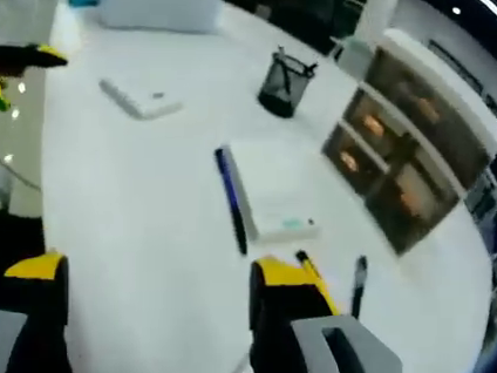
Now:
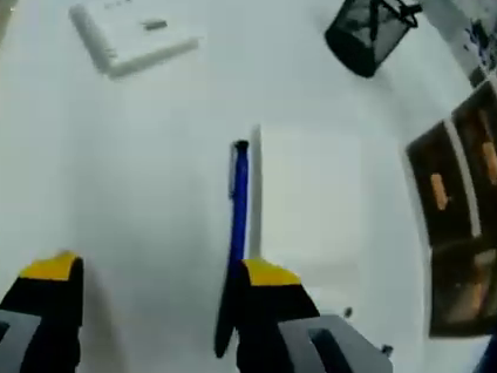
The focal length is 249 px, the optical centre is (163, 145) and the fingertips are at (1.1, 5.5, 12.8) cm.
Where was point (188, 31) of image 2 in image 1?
[176, 98]
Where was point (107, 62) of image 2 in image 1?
[137, 111]
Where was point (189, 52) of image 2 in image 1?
[178, 111]
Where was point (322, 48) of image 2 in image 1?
[257, 105]
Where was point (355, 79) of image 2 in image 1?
[281, 120]
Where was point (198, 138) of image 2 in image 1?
[194, 152]
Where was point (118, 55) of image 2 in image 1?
[143, 108]
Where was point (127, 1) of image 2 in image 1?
[137, 80]
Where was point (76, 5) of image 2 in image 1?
[104, 77]
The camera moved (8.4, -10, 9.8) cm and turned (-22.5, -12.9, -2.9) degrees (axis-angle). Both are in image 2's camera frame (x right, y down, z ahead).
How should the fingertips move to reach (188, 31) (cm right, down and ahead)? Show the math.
Match in image 1: (176, 98)
Lens distortion: small
With the camera's turn undone = (176, 98) rotated by (22.5, 12.9, 2.9) degrees = (248, -21)
Disparity in x = 248 - 188 = 60 px
Pixels from centre = 248 - 163 = 85 px
Depth = (focal length * move right - pixels from centre * move ahead) / disparity = (249 * 8.4 - 85 * 9.8) / 60 = (2091.6 - 833) / 60 = 1258.6 / 60 = 21.0 cm
Right of the camera ~ 2.3 cm
Down from the camera ~ -10.5 cm
From the fingertips = (right, down, depth) - fingertips = (2.3, -10.5, 21.0) - (1.1, 5.5, 12.8) = (1.2, -16.0, 8.2) cm
Between the fingers? no
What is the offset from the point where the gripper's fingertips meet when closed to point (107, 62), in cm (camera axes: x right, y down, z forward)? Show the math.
Match in image 1: (137, 111)
Lens distortion: small
With the camera's turn undone = (137, 111) rotated by (22.5, 12.9, 2.9) degrees = (199, -1)
Disparity in x = 199 - 107 = 92 px
Pixels from centre = 199 - 163 = 36 px
Depth = (focal length * move right - pixels from centre * move ahead) / disparity = (249 * 8.4 - 36 * 9.8) / 92 = (2091.6 - 352.8) / 92 = 1738.8 / 92 = 18.9 cm
Right of the camera ~ -4.5 cm
Down from the camera ~ -6.7 cm
From the fingertips = (right, down, depth) - fingertips = (-4.5, -6.7, 18.9) - (1.1, 5.5, 12.8) = (-5.6, -12.2, 6.1) cm
Between the fingers? no
